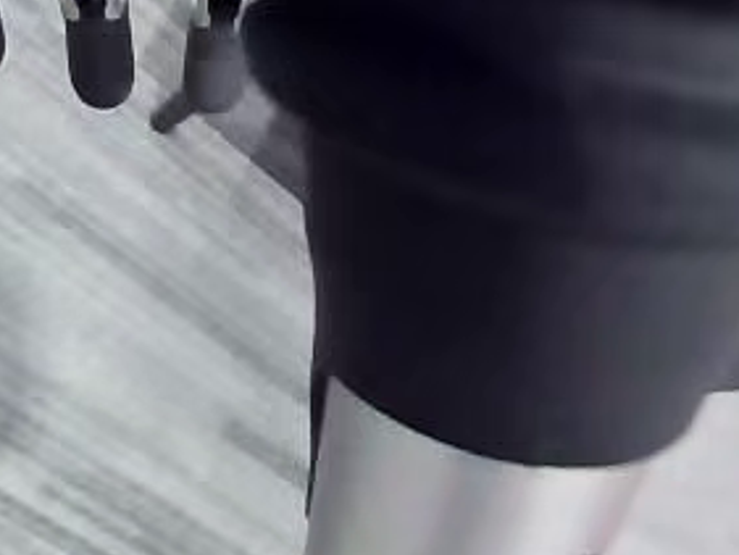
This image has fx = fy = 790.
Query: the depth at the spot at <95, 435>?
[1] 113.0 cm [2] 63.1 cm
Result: 2
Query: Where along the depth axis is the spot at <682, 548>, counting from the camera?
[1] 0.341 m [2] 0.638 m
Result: 2
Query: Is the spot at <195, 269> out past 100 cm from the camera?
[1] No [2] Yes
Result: 1
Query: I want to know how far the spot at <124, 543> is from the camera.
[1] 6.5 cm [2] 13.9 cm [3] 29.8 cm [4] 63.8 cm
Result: 4
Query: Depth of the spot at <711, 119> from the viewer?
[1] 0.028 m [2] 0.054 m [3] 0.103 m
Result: 2
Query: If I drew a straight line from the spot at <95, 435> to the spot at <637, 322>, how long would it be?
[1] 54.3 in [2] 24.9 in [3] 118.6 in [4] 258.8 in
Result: 2
